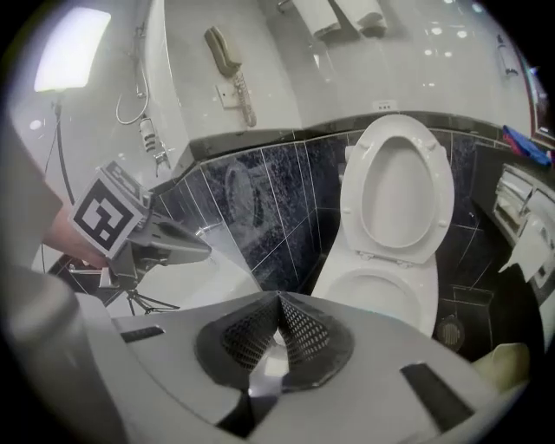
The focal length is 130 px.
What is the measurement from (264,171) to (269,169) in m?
0.029

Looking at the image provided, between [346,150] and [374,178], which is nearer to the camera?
[374,178]

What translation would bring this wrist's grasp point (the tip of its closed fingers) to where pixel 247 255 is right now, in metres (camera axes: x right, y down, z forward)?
(-0.106, 0.062, 0.356)

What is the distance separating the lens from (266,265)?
54.6cm

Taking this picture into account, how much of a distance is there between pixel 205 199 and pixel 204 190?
34 millimetres

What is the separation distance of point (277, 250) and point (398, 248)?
0.459m

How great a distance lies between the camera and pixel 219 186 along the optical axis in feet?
1.141

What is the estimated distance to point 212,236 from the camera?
59.9 centimetres

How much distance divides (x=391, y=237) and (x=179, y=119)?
2.342 ft

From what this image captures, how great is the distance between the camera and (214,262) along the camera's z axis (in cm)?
67.6

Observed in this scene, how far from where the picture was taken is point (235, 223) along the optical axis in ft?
1.337

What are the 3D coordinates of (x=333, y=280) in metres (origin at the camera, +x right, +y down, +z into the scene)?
(0.183, 0.189, 0.398)

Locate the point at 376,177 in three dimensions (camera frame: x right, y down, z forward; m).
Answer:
(0.305, -0.145, 0.338)

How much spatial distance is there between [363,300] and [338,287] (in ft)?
0.543

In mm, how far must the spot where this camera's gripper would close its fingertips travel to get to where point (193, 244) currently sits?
133

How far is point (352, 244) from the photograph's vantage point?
43.2 centimetres

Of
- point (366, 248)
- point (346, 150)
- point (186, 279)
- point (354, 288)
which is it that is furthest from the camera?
point (186, 279)

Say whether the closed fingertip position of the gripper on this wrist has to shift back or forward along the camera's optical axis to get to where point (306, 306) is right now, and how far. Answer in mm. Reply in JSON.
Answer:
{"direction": "back", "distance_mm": 25}

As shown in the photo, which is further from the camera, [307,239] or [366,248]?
[307,239]

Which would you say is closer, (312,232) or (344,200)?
(344,200)

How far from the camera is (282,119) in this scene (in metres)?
0.480

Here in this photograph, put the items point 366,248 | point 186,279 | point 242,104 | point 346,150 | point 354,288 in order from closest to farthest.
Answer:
point 242,104, point 366,248, point 354,288, point 346,150, point 186,279

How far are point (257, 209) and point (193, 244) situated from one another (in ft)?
1.017

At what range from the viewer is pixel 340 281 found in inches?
15.94

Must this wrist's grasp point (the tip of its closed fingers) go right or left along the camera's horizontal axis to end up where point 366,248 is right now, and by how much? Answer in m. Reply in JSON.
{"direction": "right", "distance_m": 0.310}

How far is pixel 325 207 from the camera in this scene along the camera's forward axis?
0.777 metres

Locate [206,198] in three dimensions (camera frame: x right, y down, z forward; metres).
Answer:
(-0.221, -0.080, 0.369)
